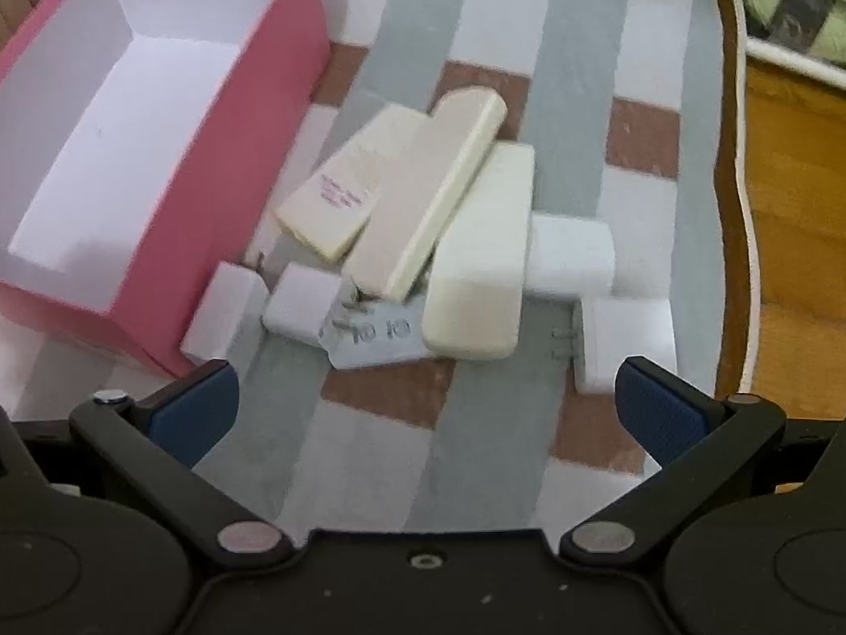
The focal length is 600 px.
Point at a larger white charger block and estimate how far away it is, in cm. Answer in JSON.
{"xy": [425, 188], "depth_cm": 34.1}
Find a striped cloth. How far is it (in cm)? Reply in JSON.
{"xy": [603, 43], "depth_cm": 44.0}
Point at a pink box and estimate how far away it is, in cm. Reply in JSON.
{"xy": [112, 159], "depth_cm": 41.0}
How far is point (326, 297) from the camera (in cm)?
32.8
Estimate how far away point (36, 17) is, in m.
0.358
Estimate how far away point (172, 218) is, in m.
0.276
